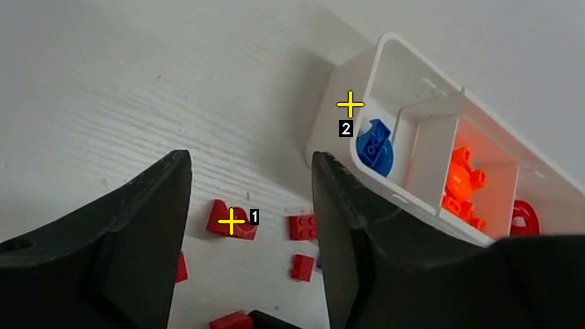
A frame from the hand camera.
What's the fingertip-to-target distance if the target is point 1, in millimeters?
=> 126 mm.
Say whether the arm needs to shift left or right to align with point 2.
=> Right.
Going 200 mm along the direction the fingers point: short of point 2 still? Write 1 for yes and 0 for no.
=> 0
